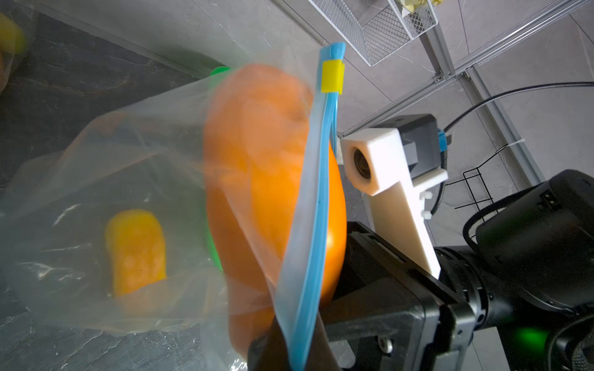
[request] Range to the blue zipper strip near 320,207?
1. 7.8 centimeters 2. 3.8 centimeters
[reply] 1. 7.8 centimeters
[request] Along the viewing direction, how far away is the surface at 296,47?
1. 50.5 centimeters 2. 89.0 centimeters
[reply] 1. 50.5 centimeters
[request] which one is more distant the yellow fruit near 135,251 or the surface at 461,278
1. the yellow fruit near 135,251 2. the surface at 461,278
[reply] 1. the yellow fruit near 135,251
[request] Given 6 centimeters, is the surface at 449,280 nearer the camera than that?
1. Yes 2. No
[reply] 2. No
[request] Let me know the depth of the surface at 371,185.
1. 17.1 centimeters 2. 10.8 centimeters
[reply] 2. 10.8 centimeters
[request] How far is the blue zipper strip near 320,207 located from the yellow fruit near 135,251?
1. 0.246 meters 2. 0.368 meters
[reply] 1. 0.246 meters
